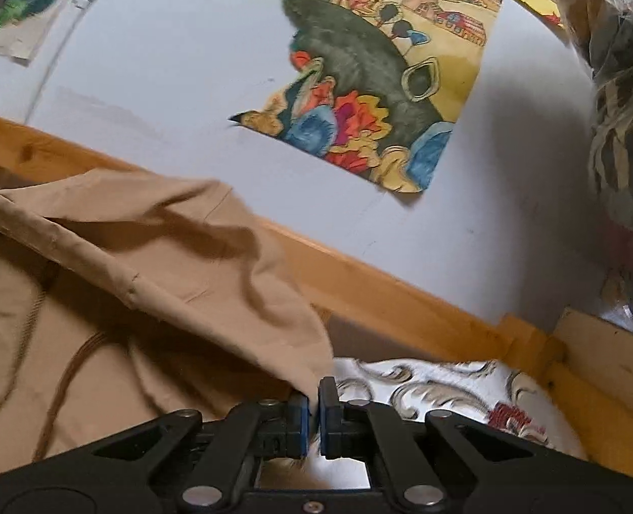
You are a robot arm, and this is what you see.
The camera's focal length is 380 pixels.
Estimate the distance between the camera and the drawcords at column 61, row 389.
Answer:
The drawcords at column 61, row 389 are at a depth of 18.1 centimeters.
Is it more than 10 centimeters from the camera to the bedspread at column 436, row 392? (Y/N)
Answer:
Y.
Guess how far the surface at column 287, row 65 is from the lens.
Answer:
The camera depth at the surface at column 287, row 65 is 41.1 centimeters.
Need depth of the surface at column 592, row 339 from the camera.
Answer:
The estimated depth of the surface at column 592, row 339 from the camera is 34.0 centimeters.
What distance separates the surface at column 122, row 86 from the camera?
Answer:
In camera coordinates, the surface at column 122, row 86 has a depth of 40.2 centimeters.
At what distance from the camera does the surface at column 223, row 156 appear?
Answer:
The depth of the surface at column 223, row 156 is 41.7 centimeters.
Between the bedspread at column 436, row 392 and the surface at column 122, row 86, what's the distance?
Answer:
The surface at column 122, row 86 lies at a distance from the bedspread at column 436, row 392 of about 48.8 centimeters.
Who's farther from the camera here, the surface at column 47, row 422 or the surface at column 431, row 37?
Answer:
Measured from the camera, the farther of the surface at column 47, row 422 and the surface at column 431, row 37 is the surface at column 431, row 37.
